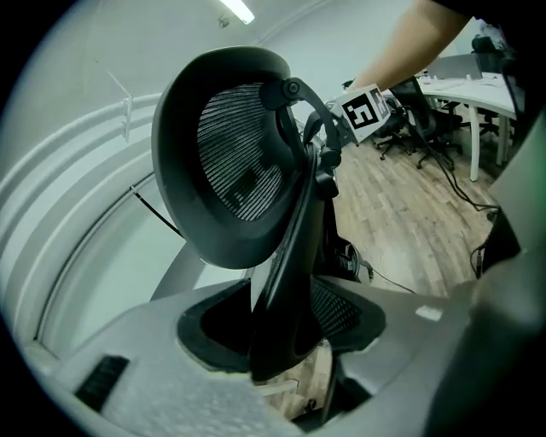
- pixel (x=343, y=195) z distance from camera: 60.1 in
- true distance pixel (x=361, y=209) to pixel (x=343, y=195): 15.0 in
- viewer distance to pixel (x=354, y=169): 67.1 in
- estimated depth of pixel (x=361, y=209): 47.2 in
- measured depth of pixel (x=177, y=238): 42.9 in
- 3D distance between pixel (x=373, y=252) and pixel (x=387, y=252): 4.5 in
